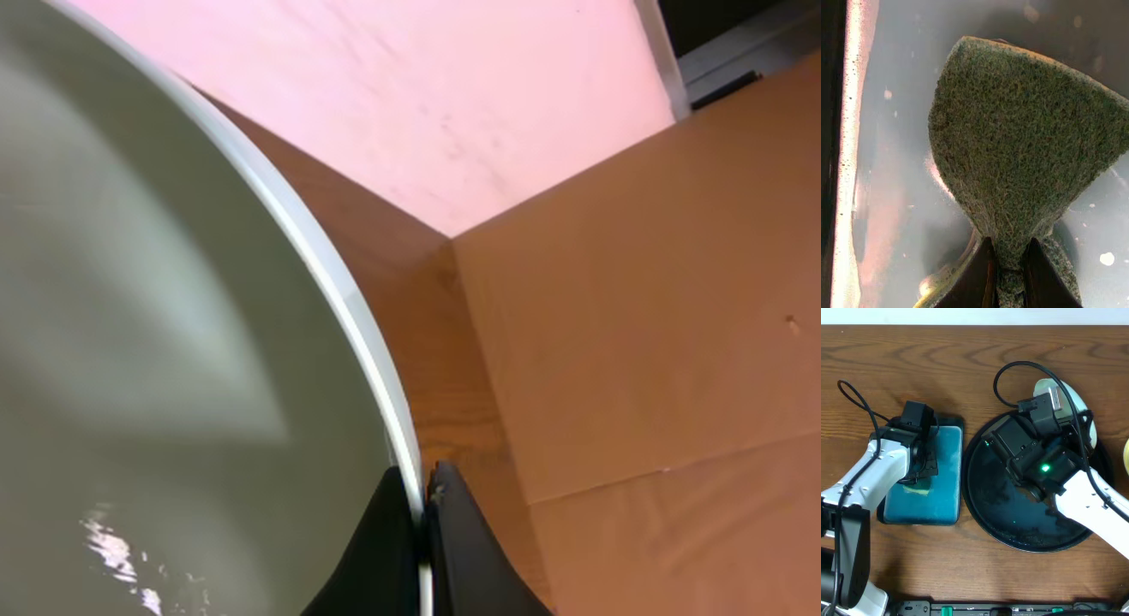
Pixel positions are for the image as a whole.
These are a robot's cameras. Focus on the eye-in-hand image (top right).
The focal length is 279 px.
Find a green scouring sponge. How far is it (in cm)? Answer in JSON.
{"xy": [1025, 146], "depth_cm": 8.2}
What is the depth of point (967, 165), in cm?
8.6
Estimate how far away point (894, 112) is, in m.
0.106
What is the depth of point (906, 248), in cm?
12.2
